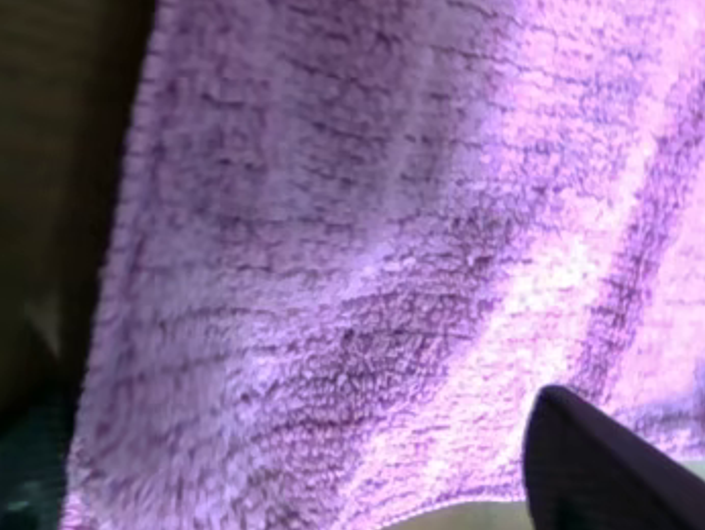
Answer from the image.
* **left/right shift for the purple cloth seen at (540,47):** Right 5 centimeters.
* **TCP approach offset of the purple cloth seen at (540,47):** 5 centimeters.
